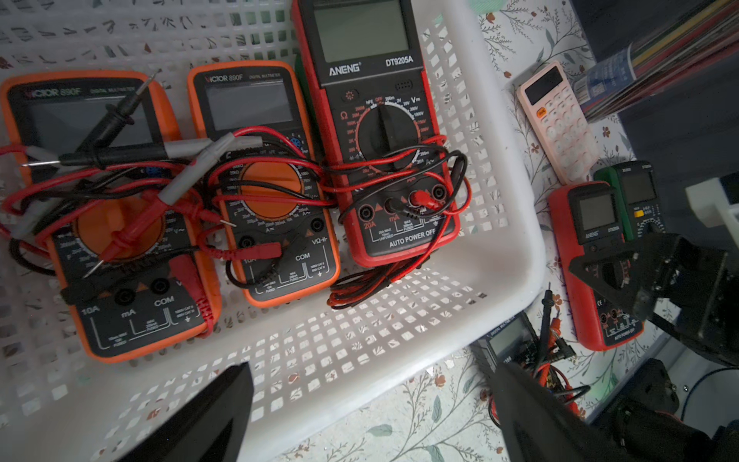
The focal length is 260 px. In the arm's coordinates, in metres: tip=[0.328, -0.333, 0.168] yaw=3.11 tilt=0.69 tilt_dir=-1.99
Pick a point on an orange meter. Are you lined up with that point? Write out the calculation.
Orange meter: at (139, 315)
Where the gripper would land, going straight down: (327, 324)
Error right in the image ≈ -0.119 m
Error up in the image ≈ 0.012 m
Image right, in the arm's axes = (cos(yaw), sin(yaw)) = (cos(3.11), sin(3.11)) = (-1.000, 0.032)
Image up, in the arm's axes = (-sin(yaw), cos(yaw)) = (-0.032, -1.000)
Move = error right × image right + error up × image up = -0.119 × (-1.000, 0.032) + 0.012 × (-0.032, -1.000) = (0.119, -0.016) m
Goal = tip + move = (0.328, -0.333) + (0.119, -0.016) = (0.447, -0.349) m
Length of the move = √(0.119² + (-0.016)²) = 0.120 m
Lined up (within 0.02 m)? 0.120 ≥ 0.02, so no
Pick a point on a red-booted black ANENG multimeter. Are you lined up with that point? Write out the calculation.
Red-booted black ANENG multimeter: at (360, 49)
Where the gripper would land, going straight down: (327, 324)
Error right in the image ≈ 0.013 m
Error up in the image ≈ 0.183 m
Image right, in the arm's axes = (cos(yaw), sin(yaw)) = (cos(3.11), sin(3.11)) = (-1.000, 0.032)
Image up, in the arm's axes = (-sin(yaw), cos(yaw)) = (-0.032, -1.000)
Move = error right × image right + error up × image up = 0.013 × (-1.000, 0.032) + 0.183 × (-0.032, -1.000) = (-0.019, -0.183) m
Goal = tip + move = (0.328, -0.333) + (-0.019, -0.183) = (0.309, -0.516) m
Length of the move = √((-0.019)² + (-0.183)²) = 0.184 m
Lined up (within 0.02 m)? 0.184 ≥ 0.02, so no
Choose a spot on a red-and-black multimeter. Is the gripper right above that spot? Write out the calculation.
Red-and-black multimeter: at (586, 223)
Where the gripper would land, going straight down: (327, 324)
Error right in the image ≈ 0.311 m
Error up in the image ≈ 0.090 m
Image right, in the arm's axes = (cos(yaw), sin(yaw)) = (cos(3.11), sin(3.11)) = (-1.000, 0.032)
Image up, in the arm's axes = (-sin(yaw), cos(yaw)) = (-0.032, -1.000)
Move = error right × image right + error up × image up = 0.311 × (-1.000, 0.032) + 0.090 × (-0.032, -1.000) = (-0.314, -0.080) m
Goal = tip + move = (0.328, -0.333) + (-0.314, -0.080) = (0.014, -0.413) m
Length of the move = √((-0.314)² + (-0.080)²) = 0.324 m
Lined up (within 0.02 m)? 0.324 ≥ 0.02, so no
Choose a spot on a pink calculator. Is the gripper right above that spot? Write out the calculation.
Pink calculator: at (547, 98)
Where the gripper would land, going straight down: (327, 324)
Error right in the image ≈ 0.282 m
Error up in the image ≈ 0.244 m
Image right, in the arm's axes = (cos(yaw), sin(yaw)) = (cos(3.11), sin(3.11)) = (-1.000, 0.032)
Image up, in the arm's axes = (-sin(yaw), cos(yaw)) = (-0.032, -1.000)
Move = error right × image right + error up × image up = 0.282 × (-1.000, 0.032) + 0.244 × (-0.032, -1.000) = (-0.290, -0.235) m
Goal = tip + move = (0.328, -0.333) + (-0.290, -0.235) = (0.038, -0.568) m
Length of the move = √((-0.290)² + (-0.235)²) = 0.373 m
Lined up (within 0.02 m)? 0.373 ≥ 0.02, so no
